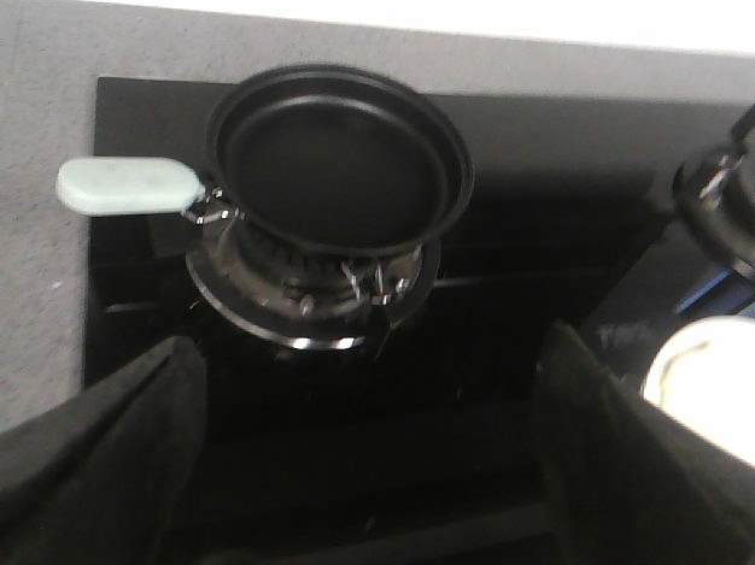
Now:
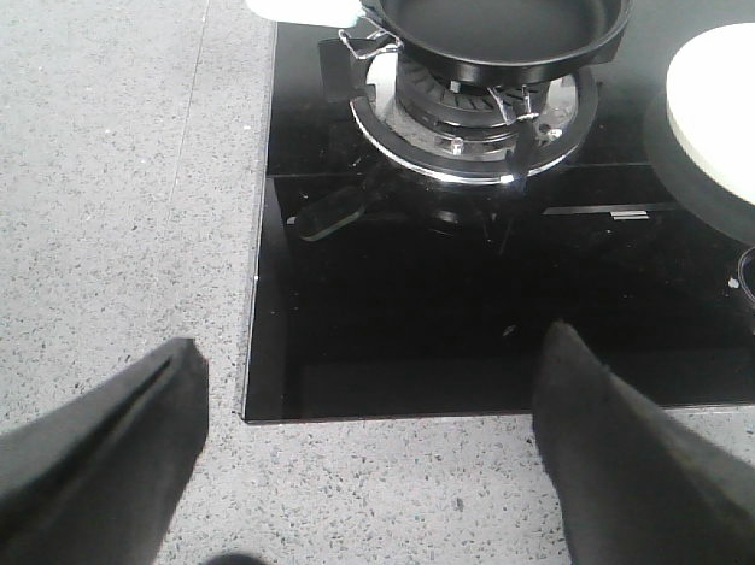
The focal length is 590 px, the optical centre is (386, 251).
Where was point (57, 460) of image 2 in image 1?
on the gripper
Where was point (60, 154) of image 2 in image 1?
out of view
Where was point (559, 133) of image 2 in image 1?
[407, 284]
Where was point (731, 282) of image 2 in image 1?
hidden
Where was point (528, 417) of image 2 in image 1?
out of view
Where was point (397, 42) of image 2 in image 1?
[240, 211]
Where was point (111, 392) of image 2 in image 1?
on the gripper
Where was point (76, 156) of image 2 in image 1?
out of view
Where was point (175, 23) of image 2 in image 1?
out of view
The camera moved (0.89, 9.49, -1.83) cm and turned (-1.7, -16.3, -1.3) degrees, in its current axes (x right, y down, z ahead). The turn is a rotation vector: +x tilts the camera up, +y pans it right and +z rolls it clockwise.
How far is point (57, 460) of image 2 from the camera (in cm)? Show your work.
In image 1: it moves with the camera, so can't triangulate
Estimated depth ≈ 6.8 cm
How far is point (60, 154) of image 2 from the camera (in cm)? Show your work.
In image 1: out of view, so can't triangulate
Estimated depth ≈ 41.2 cm
